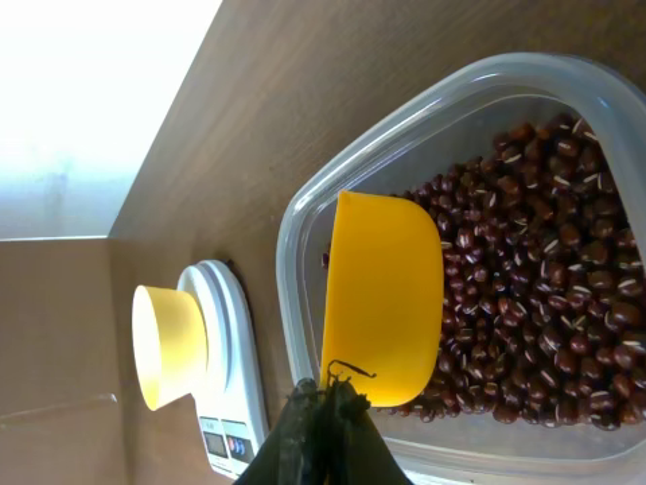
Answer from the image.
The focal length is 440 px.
Question: I want to know how far the spot at pixel column 119, row 385 is from the camera. Measure in cm. Return JSON.
Answer: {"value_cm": 110.0}

Question: Can you tell me which is farther away, the spot at pixel column 69, row 208 or the spot at pixel column 407, row 266? Return JSON.
Answer: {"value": "spot at pixel column 69, row 208"}

Question: What depth would a depth sensor at the camera report for the spot at pixel column 207, row 443? Measure in cm. Return JSON.
Answer: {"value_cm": 48.8}

Question: Which one is less deep in the scene, the spot at pixel column 452, row 26 or the spot at pixel column 471, row 298? Return JSON.
Answer: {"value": "spot at pixel column 471, row 298"}

